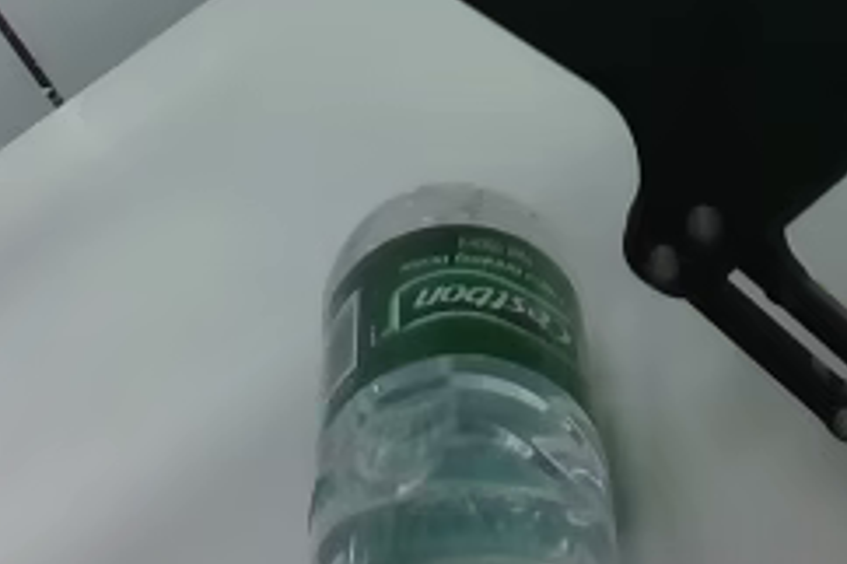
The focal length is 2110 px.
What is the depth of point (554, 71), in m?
0.652
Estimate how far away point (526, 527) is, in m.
0.386
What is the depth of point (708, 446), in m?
0.451
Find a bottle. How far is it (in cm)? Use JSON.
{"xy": [463, 509], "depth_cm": 38.6}
